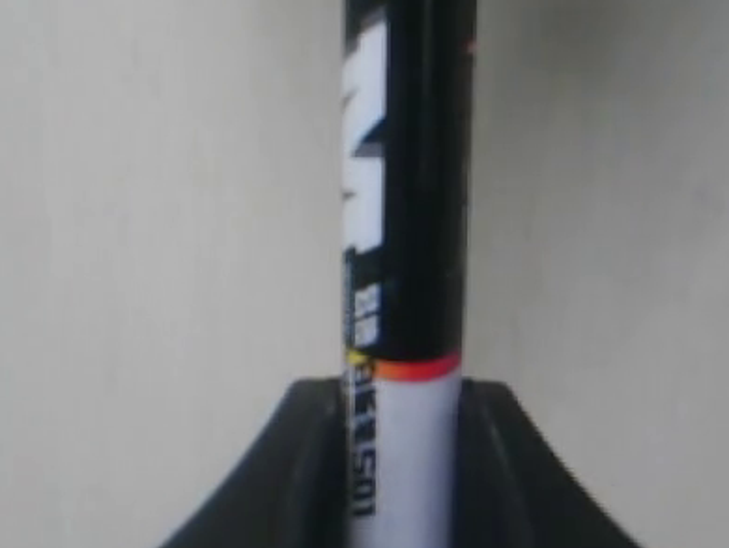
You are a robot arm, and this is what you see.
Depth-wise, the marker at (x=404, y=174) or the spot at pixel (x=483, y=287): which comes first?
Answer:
The marker at (x=404, y=174) is closer.
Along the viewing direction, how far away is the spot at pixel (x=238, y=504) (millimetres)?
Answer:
The depth is 87 mm.
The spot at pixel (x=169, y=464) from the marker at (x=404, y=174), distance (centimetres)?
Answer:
The distance is about 11.2 cm.
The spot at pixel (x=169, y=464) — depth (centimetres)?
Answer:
Roughly 18.1 cm.
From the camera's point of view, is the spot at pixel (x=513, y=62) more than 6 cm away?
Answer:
yes
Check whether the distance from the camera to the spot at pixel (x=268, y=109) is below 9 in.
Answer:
yes
